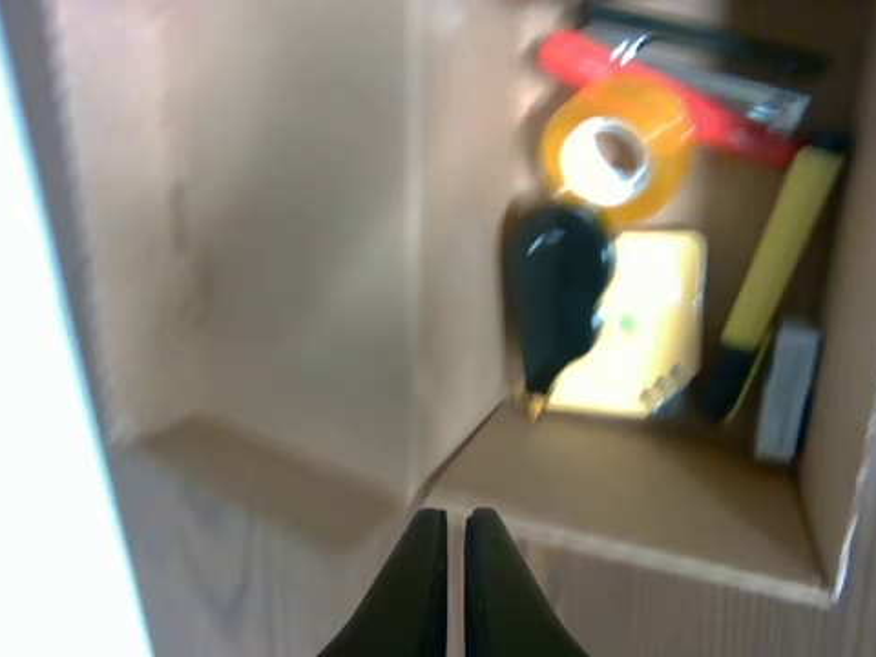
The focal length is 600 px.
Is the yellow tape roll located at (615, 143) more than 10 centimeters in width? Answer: No
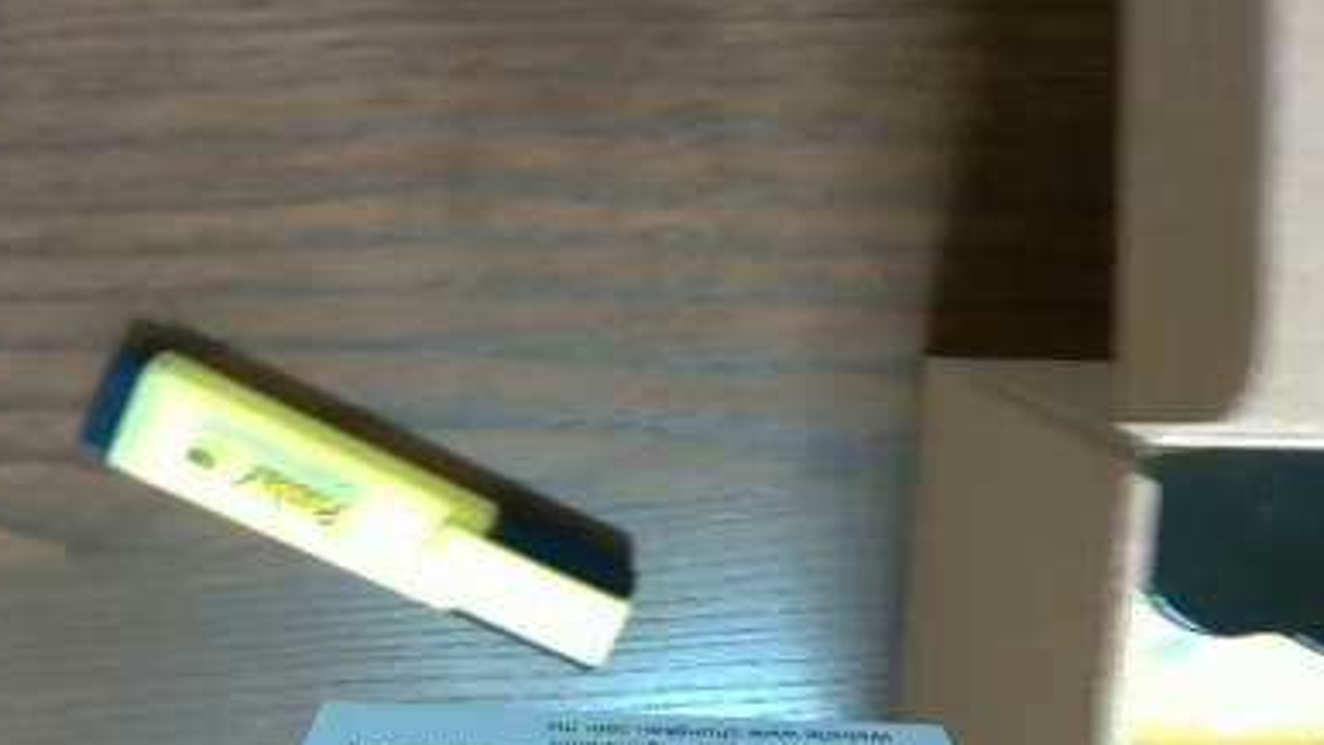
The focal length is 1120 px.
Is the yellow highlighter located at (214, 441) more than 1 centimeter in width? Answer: Yes
